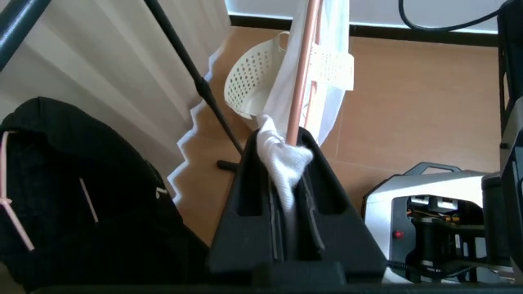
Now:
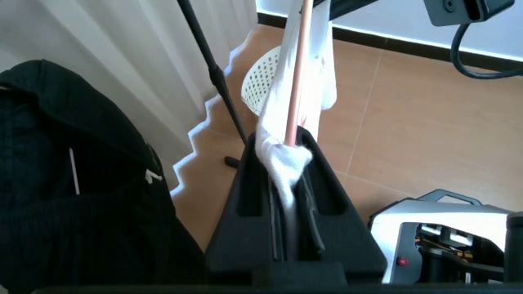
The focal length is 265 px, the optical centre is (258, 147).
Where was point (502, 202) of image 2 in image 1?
[478, 165]
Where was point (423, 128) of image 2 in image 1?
[400, 107]
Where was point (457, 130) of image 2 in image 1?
[431, 104]
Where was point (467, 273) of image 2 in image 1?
[457, 235]
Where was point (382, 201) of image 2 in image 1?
[371, 181]
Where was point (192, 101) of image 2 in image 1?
[177, 111]
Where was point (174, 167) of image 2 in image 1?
[168, 178]
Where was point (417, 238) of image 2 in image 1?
[409, 211]
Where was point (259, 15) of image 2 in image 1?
[231, 18]
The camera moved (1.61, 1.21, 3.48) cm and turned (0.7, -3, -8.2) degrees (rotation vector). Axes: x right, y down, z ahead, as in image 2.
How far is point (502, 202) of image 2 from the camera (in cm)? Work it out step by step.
Same point in image 1: (478, 165)
Lens distortion: small
With the camera's turn undone = (478, 165) rotated by (-0.7, 3, 8.2) degrees = (497, 203)
Disparity in x = 497 − 502 = -5 px, too small to triangulate
Estimated depth ≈ 105.1 cm
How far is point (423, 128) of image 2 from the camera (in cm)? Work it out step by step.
Same point in image 1: (400, 107)
Lens distortion: small
With the camera's turn undone = (400, 107) rotated by (-0.7, 3, 8.2) degrees = (422, 131)
Disparity in y = 131 − 128 = 3 px, too small to triangulate
Estimated depth ≈ 122.3 cm
